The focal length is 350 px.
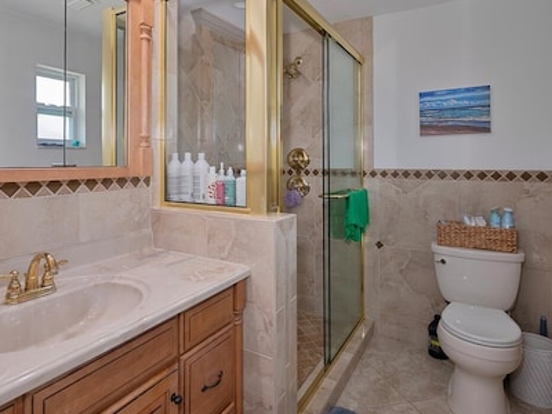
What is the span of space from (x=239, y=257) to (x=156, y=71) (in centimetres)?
95

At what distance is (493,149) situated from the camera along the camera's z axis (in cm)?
247

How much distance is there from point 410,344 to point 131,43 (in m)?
2.64

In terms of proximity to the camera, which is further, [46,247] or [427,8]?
[427,8]

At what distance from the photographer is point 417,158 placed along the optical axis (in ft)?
8.63

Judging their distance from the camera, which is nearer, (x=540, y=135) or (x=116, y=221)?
(x=116, y=221)

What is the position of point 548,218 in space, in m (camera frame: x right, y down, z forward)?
(1.62, 0.06, 2.38)

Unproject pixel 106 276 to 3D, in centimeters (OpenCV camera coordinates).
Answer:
(-62, 25, 121)

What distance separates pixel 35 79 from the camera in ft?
3.67

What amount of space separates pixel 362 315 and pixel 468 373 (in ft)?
2.96

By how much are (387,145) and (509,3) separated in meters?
1.12

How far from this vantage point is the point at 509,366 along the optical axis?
1888 mm

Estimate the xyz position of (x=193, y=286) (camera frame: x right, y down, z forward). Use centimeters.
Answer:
(-28, 26, 114)

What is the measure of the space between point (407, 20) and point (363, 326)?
7.42 feet

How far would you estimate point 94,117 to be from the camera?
133cm

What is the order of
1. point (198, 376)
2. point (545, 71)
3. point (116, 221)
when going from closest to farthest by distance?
1. point (198, 376)
2. point (116, 221)
3. point (545, 71)

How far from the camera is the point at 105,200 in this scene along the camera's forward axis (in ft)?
4.49

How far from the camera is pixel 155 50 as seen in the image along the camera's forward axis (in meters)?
1.54

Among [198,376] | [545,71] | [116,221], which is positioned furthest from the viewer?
[545,71]

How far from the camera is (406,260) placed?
2.70 meters

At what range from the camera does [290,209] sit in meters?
2.37

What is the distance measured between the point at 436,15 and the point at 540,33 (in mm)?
598

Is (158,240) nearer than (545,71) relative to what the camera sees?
Yes
